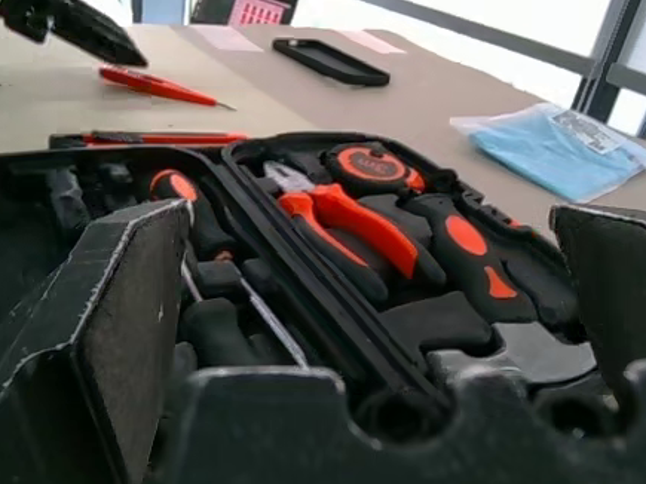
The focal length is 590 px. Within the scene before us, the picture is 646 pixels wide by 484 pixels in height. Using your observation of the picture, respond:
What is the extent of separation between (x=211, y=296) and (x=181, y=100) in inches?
12.08

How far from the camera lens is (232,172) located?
338 mm

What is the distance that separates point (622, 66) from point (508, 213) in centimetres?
59.1

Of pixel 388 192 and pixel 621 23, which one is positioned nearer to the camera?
pixel 388 192

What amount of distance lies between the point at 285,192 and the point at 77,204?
110 millimetres

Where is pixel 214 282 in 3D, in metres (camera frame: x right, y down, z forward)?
(-0.045, 0.017, 0.249)

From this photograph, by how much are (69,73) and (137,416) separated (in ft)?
1.68

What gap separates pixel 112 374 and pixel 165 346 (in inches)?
0.83

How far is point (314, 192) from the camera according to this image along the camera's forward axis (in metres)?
0.33

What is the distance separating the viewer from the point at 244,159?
0.37m

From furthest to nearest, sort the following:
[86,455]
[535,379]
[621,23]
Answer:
[621,23] → [535,379] → [86,455]

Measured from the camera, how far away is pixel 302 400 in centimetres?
5.1

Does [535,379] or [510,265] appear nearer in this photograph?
[535,379]

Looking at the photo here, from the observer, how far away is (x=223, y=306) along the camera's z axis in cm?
23.2

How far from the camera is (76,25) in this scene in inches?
18.23

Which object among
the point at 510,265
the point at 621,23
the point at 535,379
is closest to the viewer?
the point at 535,379

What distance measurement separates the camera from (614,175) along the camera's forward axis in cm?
52.3

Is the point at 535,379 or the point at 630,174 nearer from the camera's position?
the point at 535,379

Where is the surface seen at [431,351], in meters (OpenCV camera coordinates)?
(0.044, 0.044, 0.242)

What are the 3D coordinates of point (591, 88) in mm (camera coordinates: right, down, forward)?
(426, -243, 902)

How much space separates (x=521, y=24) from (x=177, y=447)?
1051 mm

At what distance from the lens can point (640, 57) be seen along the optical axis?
85.2cm

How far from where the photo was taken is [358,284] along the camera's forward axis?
0.26 metres
